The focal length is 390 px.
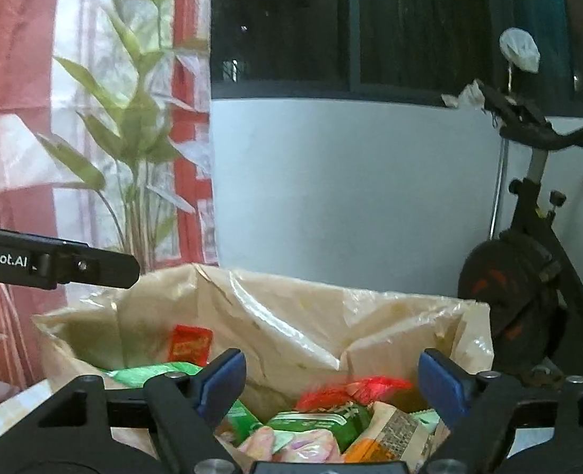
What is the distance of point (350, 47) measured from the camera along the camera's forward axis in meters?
1.32

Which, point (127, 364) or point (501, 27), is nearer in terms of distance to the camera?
point (127, 364)

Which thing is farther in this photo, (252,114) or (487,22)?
(487,22)

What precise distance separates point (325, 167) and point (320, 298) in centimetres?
95.6

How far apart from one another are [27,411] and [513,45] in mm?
1840

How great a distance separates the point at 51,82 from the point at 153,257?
0.40 metres

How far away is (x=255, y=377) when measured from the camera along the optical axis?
376 millimetres

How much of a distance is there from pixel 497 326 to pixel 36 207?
4.348 ft

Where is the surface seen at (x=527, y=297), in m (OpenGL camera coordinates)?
(0.713, -0.179, -1.042)

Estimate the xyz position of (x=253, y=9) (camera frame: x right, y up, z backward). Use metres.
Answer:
(-0.152, 0.809, -1.244)

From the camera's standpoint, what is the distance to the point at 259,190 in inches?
46.85

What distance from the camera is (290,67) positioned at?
131.7cm

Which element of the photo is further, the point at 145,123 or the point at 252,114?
the point at 252,114

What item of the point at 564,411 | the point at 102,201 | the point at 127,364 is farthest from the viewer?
the point at 102,201

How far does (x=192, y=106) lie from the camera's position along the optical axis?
2.638 ft

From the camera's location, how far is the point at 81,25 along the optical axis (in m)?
0.55

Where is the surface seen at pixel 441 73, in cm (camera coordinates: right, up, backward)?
(59.8, 68.2, -144.8)

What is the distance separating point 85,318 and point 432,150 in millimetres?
1317

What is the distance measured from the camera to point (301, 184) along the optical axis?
1228 millimetres

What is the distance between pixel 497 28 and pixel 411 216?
99.8 centimetres

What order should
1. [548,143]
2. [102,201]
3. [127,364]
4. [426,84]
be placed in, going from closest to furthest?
[127,364], [102,201], [548,143], [426,84]

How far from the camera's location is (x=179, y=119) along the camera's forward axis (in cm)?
78.3

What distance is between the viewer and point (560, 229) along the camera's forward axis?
1186 millimetres
